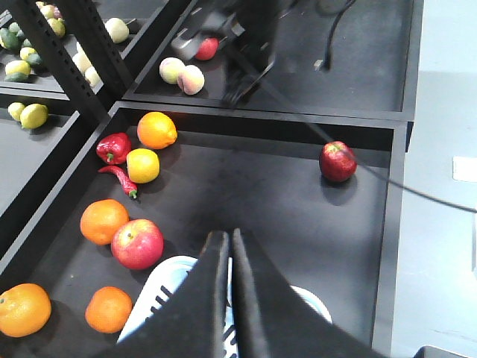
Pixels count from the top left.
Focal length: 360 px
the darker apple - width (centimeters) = 6.9
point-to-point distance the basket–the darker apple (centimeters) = 38.8
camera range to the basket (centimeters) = 59.5
